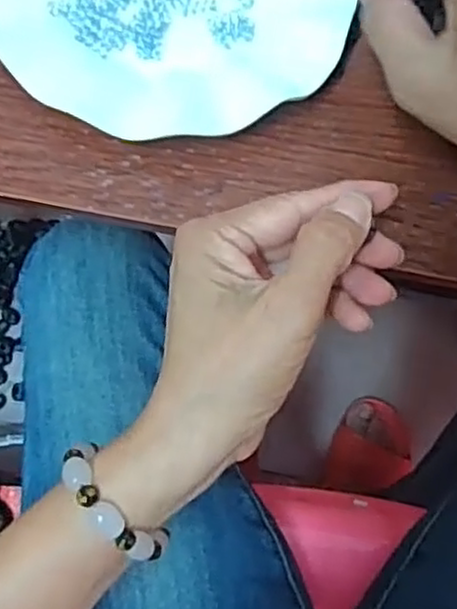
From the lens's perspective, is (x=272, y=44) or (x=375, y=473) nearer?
(x=272, y=44)

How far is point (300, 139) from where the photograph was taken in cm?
35.3

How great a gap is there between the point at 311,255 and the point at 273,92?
11.8 cm

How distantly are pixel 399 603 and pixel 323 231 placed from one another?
0.30 meters

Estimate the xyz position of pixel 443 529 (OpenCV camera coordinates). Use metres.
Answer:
(0.139, 0.145, 0.473)

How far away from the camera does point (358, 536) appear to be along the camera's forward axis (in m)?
0.53

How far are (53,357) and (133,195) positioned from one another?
0.16m

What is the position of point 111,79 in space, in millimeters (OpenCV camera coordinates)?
(-57, -110, 344)

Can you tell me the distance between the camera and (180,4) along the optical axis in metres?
0.36

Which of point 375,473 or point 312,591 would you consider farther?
point 375,473

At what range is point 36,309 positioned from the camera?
1.578 feet

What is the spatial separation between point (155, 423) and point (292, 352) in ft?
0.19

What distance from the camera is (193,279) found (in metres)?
0.27

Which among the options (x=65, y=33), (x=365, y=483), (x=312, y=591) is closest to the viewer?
(x=65, y=33)

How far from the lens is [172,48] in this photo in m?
0.35

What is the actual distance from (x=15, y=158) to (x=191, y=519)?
239 millimetres

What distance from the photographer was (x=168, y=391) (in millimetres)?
270

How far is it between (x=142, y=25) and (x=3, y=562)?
254 millimetres

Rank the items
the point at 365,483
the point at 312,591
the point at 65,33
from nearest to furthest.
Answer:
the point at 65,33 < the point at 312,591 < the point at 365,483

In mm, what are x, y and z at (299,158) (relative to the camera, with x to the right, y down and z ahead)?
(35, -73, 352)

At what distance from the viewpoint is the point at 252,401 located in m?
0.26

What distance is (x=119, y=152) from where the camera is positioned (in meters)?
0.35

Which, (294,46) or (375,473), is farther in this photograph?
(375,473)
